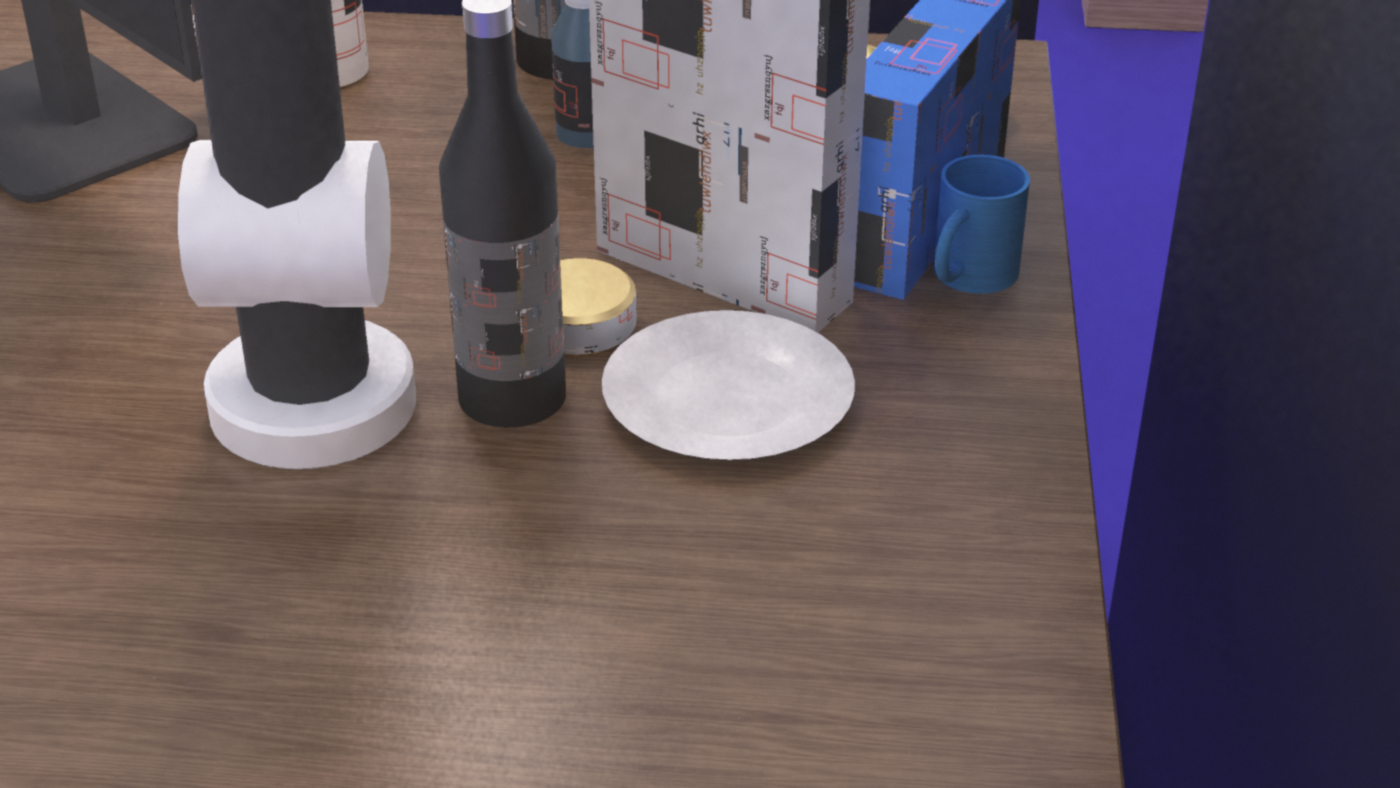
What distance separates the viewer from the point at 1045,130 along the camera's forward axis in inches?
68.65

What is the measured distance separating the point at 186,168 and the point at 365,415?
200 millimetres

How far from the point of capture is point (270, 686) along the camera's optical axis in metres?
1.200

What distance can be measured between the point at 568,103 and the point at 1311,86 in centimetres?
60.5

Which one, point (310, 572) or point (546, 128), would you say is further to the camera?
point (546, 128)

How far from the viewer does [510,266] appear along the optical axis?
1326 mm

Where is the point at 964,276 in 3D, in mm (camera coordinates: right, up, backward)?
(199, 89, -1534)

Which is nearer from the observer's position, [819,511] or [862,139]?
[819,511]

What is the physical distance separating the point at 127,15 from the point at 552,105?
1.280 ft

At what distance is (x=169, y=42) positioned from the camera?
149.8 cm

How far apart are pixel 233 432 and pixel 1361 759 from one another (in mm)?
742

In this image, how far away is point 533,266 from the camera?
1.334 meters

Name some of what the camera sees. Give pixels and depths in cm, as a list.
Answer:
- bottle [502,238]: 131.3 cm
- box [926,127]: 146.6 cm

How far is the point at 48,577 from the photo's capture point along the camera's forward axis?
1277mm

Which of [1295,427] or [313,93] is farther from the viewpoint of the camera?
[1295,427]

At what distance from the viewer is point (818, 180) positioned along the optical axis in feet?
4.651

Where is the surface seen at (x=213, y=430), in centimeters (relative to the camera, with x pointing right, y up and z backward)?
(-33.2, -2.5, -139.0)

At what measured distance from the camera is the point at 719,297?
1.532m
